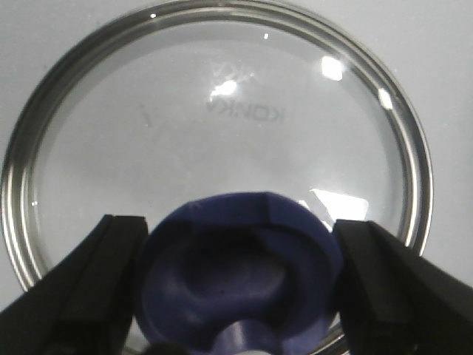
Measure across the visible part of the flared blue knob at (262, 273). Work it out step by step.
Real size ≈ 5.2 cm
Opposite edges: (137, 273), (339, 273)
Apparent size = 339 - 137 = 202 px
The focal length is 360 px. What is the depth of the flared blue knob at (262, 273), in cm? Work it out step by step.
Depth = focal length · real size / apparent size = 360 · 5.2 / 202 = 9.3 cm
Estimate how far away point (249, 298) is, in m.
0.095
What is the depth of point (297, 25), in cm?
14.5
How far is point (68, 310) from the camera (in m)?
0.072
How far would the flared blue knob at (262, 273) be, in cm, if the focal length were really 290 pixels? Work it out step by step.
Depth = focal length · real size / apparent size = 290 · 5.2 / 202 = 7.5 cm
